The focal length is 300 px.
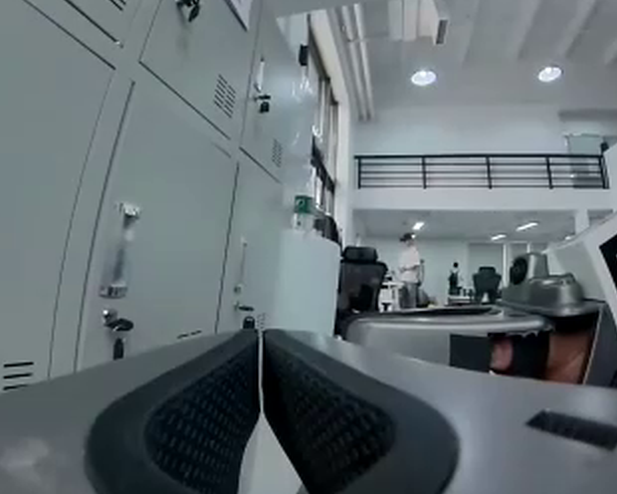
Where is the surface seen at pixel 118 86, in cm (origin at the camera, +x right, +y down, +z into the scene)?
(-21.0, -17.5, 26.0)

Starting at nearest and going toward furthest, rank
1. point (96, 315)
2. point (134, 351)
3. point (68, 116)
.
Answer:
point (68, 116) < point (96, 315) < point (134, 351)

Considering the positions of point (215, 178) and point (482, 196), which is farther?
point (482, 196)

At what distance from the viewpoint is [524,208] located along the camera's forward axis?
5866 millimetres

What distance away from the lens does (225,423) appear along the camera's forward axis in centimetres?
9.1

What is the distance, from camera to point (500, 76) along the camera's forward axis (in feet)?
16.70

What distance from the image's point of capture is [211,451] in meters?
0.08

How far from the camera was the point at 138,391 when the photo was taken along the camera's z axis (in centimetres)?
6.8

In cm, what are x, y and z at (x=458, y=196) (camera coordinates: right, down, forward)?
(319.5, -97.2, 616.0)

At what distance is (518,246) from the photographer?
585.8cm

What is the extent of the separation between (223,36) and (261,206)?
38.1 centimetres

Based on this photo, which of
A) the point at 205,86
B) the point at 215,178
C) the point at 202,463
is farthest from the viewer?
the point at 215,178

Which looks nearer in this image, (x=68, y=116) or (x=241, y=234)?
(x=68, y=116)

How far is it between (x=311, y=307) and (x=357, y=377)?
983 mm

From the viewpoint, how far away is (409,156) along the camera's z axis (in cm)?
631.2

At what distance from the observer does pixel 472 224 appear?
20.363 feet

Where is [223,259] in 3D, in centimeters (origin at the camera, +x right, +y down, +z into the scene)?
(-15.2, 2.7, 53.7)

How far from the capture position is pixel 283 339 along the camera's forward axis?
4.24 inches

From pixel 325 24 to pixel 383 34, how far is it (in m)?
1.35

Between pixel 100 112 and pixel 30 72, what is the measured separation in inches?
3.40

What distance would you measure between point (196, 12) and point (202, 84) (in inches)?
4.65

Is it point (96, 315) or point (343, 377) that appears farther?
point (96, 315)

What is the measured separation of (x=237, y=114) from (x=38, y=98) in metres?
0.40
